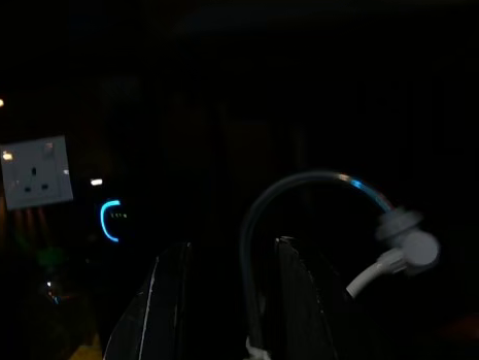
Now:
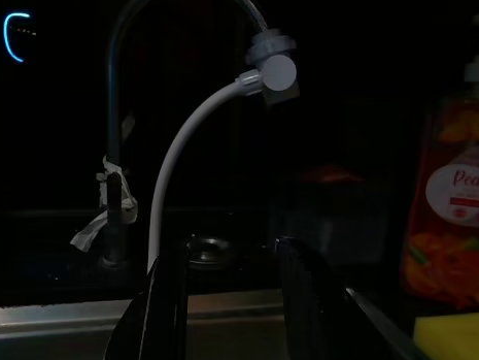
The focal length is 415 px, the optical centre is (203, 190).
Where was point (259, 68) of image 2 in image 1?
[398, 247]
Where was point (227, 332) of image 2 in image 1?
out of view
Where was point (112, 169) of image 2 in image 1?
[258, 355]
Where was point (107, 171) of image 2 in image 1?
[252, 357]
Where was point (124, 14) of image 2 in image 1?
[253, 213]
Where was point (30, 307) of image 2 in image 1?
out of view
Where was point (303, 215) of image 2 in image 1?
out of view
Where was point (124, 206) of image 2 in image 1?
out of view
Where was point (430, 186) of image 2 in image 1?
out of view
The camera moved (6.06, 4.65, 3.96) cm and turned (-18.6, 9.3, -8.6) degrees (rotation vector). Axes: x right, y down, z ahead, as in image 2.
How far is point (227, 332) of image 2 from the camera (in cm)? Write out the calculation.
Same point in image 1: out of view, so can't triangulate
Estimated depth ≈ 40.6 cm
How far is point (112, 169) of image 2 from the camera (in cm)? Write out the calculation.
Same point in image 1: (258, 355)
Lens distortion: small
With the camera's turn undone = (258, 355) rotated by (18.6, -9.3, 8.6) degrees = (175, 213)
Disparity in x = 175 - 112 = 63 px
Pixels from centre = 175 - 203 = -28 px
Depth = (focal length * move right - pixels from centre * move ahead) / disparity = (415 * 6.06 - (-28) * 3.96) / 63 = (2514.9 - (-110.88)) / 63 = 2625.78 / 63 = 41.7 cm
